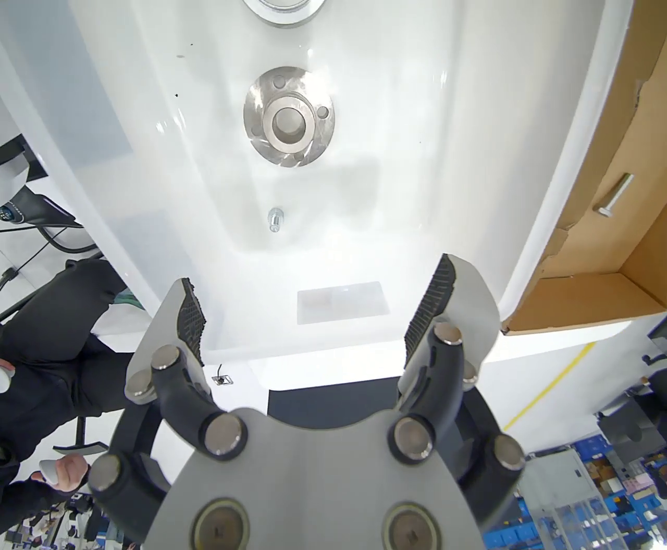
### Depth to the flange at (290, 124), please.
About 14.1 cm

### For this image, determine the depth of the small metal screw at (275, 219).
About 19.5 cm

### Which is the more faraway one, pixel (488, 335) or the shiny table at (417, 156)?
The shiny table at (417, 156)

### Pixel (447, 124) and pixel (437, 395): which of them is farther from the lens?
Pixel (447, 124)

